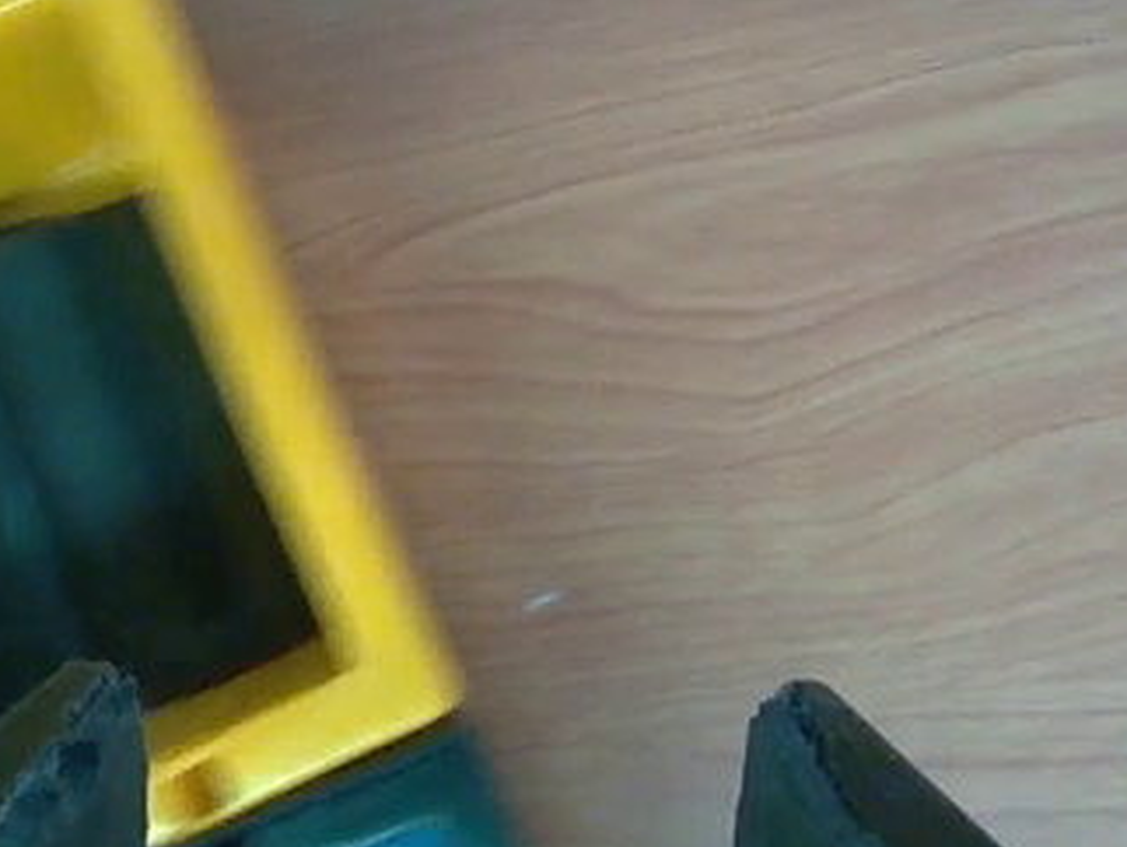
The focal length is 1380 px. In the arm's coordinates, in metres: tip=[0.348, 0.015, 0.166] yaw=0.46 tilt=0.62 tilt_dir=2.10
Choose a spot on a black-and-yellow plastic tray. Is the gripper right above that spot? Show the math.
Black-and-yellow plastic tray: pixel (211, 274)
Spot straight below the gripper: (507, 556)
Gap right in the image ≈ -0.037 m
Gap up in the image ≈ 0.043 m
Image right, in the arm's axes = (cos(yaw), sin(yaw)) = (cos(0.46), sin(0.46)) = (0.896, 0.444)
Image up, in the arm's axes = (-sin(yaw), cos(yaw)) = (-0.444, 0.896)
Move = gap right * image right + gap up * image up = -0.037 * (0.896, 0.444) + 0.043 * (-0.444, 0.896) = (-0.052, 0.022) m
New position = tip + move = (0.348, 0.015) + (-0.052, 0.022) = (0.296, 0.037) m
Length of the move = sqrt((-0.052)^2 + 0.022^2) = 0.056 m
Lined up (within 0.02 m)? 0.056 >= 0.02, so no
